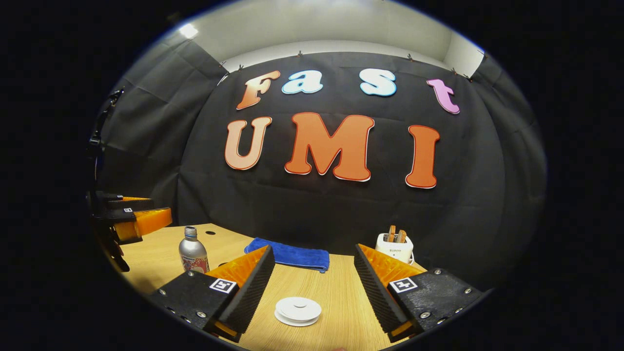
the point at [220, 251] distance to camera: 50.1 centimetres
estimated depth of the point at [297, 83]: 75.2 centimetres
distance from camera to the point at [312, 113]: 69.3 centimetres
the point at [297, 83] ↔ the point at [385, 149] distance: 66.0 centimetres
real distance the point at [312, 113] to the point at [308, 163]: 28.1 centimetres
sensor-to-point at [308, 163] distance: 68.5 centimetres
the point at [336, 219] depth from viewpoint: 65.2 centimetres
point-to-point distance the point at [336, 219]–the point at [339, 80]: 81.8 centimetres
